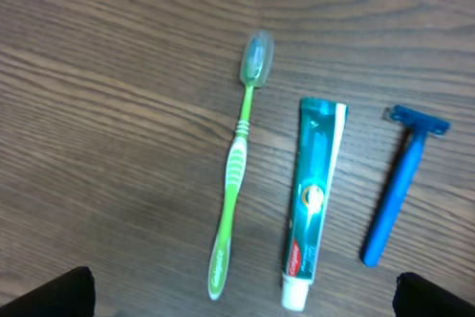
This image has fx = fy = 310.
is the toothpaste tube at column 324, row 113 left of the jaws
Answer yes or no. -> no
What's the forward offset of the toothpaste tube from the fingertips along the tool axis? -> approx. 144mm
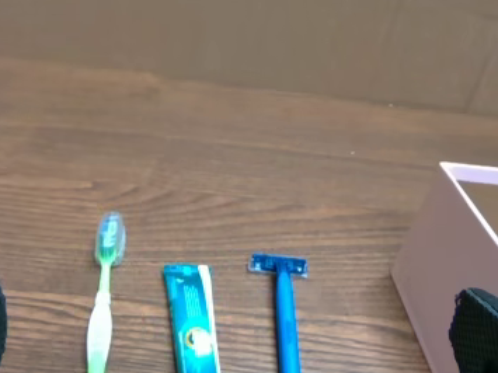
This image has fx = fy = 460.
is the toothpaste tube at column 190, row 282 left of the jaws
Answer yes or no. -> yes
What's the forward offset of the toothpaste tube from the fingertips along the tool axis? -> approx. 159mm
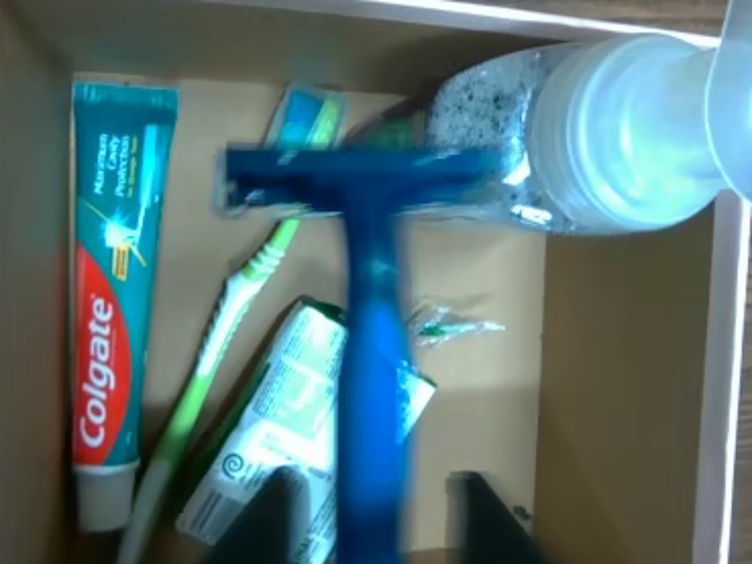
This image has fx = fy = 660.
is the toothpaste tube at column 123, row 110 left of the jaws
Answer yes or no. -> yes
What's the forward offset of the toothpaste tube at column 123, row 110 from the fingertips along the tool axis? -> approx. 144mm
